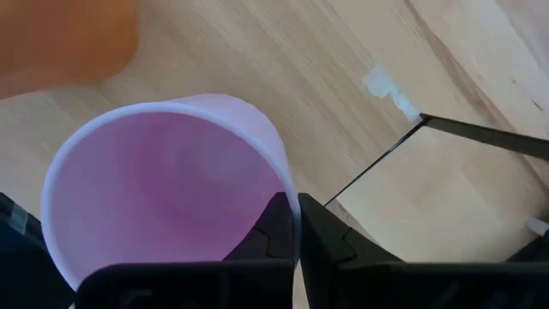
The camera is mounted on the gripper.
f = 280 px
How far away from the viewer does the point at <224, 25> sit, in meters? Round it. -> 0.19 meters
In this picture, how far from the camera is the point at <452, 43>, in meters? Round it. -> 0.20 meters
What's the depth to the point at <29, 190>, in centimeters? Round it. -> 22 centimeters
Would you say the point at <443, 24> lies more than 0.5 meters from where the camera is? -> No
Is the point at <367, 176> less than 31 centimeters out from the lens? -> Yes
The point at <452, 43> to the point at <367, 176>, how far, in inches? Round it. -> 5 inches
